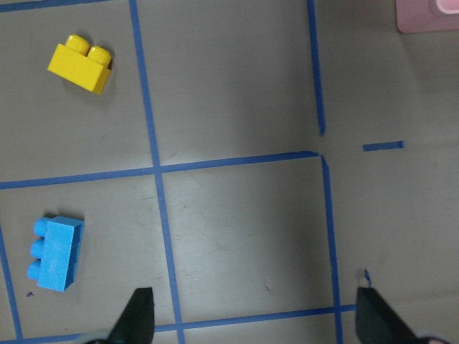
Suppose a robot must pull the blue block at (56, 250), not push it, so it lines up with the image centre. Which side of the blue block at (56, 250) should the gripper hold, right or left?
right
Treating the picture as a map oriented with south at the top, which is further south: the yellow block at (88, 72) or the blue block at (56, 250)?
the yellow block
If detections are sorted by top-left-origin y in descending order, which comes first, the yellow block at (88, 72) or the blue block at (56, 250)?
the blue block
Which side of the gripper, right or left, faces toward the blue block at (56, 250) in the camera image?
left
